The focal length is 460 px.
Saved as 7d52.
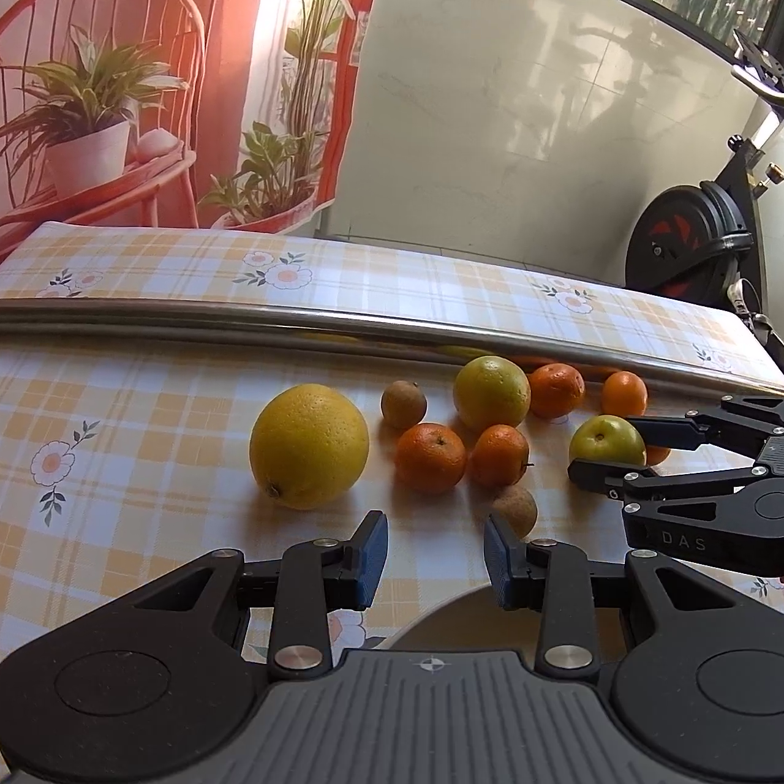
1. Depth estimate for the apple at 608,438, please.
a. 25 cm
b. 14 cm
a
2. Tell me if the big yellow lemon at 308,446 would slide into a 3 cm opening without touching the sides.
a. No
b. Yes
a
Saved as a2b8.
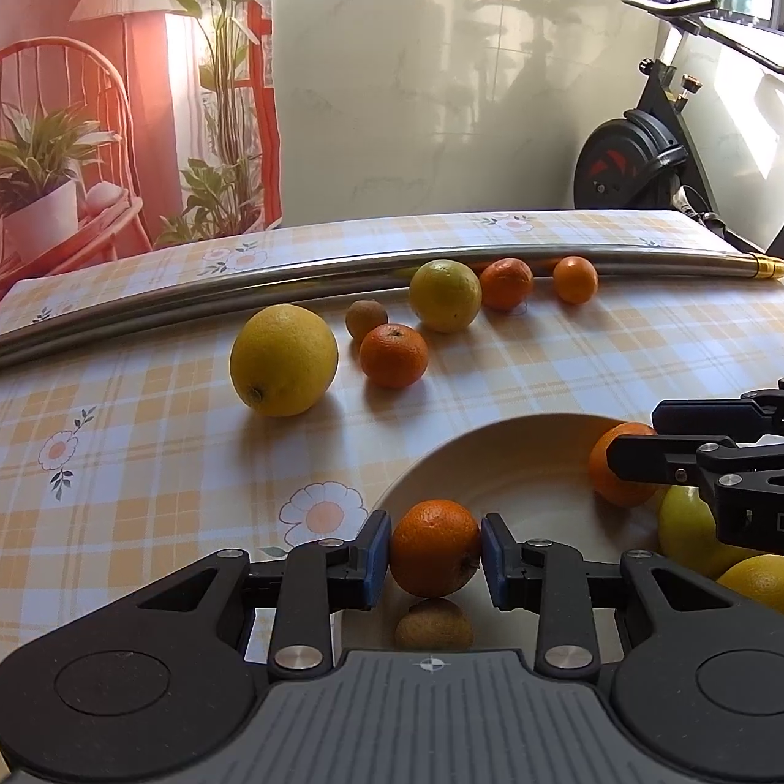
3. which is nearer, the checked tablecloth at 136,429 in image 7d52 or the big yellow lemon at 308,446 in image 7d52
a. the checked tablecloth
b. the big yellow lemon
b
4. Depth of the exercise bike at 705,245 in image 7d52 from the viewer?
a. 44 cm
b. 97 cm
b
